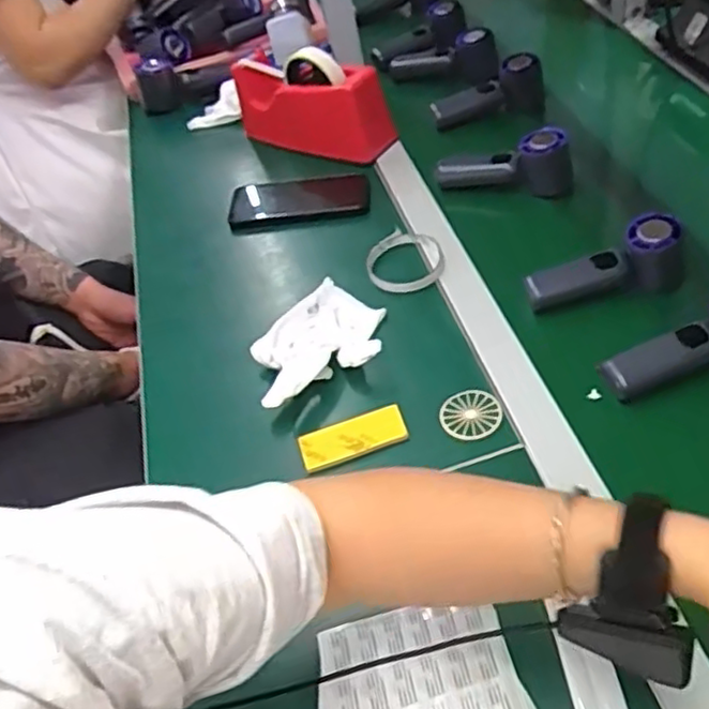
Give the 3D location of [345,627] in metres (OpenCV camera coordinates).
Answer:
(-0.005, 0.184, 0.477)

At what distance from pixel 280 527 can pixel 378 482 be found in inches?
2.50

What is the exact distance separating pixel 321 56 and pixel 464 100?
7.26 inches

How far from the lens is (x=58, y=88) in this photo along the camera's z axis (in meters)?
1.127

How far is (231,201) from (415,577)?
1.899 feet

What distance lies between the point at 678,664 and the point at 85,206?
1057 mm

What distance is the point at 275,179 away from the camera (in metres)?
0.882

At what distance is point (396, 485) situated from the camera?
1.280 feet

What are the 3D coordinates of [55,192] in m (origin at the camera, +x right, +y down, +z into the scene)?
(-0.442, -0.242, 1.142)

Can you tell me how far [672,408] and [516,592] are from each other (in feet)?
1.266

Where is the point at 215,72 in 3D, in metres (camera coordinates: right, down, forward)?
(-0.190, -0.396, 1.043)

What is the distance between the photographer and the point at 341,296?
2.305 ft

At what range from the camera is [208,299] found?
75.2 centimetres

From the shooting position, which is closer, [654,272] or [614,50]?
[654,272]

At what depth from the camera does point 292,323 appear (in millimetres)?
671

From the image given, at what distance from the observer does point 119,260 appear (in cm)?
117.6

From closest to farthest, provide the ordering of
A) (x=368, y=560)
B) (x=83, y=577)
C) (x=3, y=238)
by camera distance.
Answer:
1. (x=83, y=577)
2. (x=368, y=560)
3. (x=3, y=238)

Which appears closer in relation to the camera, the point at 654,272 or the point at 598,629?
the point at 598,629

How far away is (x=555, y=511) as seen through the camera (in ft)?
1.167

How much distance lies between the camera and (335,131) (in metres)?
0.892

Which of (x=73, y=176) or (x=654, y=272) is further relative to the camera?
(x=73, y=176)

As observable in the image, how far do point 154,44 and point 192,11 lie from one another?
103 millimetres

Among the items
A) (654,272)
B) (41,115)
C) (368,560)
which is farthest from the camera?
(41,115)
